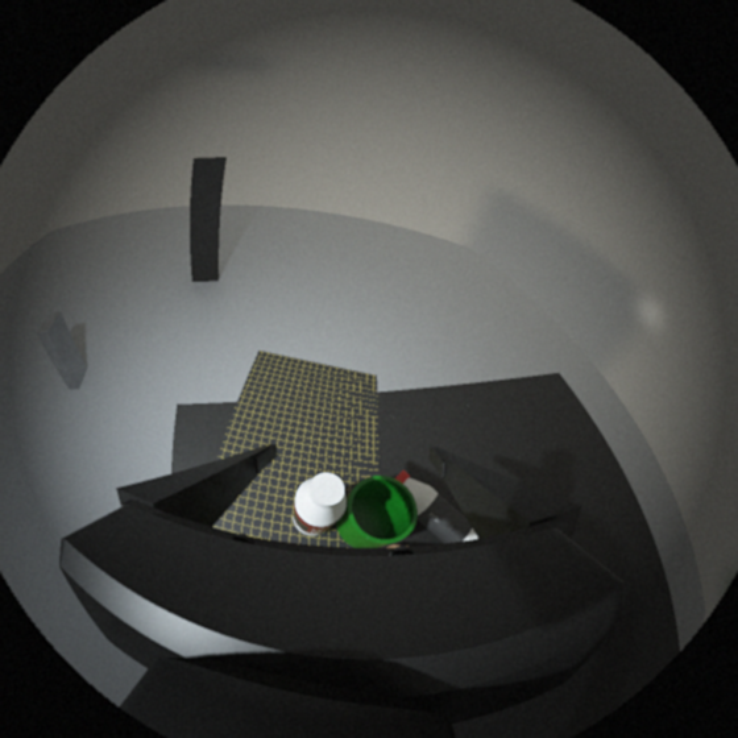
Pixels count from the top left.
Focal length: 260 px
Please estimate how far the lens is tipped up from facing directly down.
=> 48°
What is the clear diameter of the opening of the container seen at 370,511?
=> 73 mm
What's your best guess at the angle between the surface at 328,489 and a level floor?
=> 0°
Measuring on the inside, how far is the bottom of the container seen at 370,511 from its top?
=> 72 mm
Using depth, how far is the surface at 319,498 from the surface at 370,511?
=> 152 mm
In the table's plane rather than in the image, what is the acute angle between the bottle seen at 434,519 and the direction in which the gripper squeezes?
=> 43°
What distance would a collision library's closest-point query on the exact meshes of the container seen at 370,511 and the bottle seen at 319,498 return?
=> 4 mm
